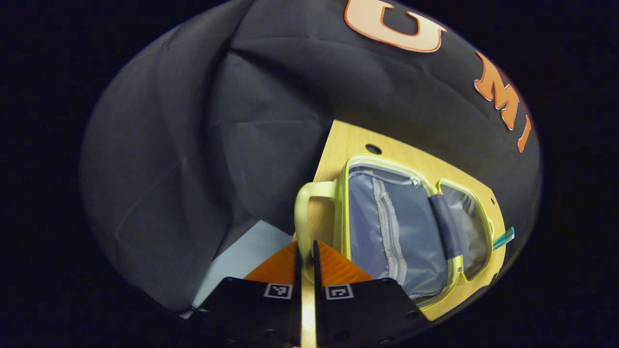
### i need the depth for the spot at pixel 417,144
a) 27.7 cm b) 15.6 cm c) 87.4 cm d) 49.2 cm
d) 49.2 cm

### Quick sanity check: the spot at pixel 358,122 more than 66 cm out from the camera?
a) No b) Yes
a) No

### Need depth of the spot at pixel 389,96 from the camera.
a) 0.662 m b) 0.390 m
b) 0.390 m

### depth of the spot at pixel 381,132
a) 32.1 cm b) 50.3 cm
b) 50.3 cm

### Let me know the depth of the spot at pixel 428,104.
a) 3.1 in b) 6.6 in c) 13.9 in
c) 13.9 in

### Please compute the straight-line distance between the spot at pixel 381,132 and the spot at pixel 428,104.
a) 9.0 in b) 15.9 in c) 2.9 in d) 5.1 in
a) 9.0 in

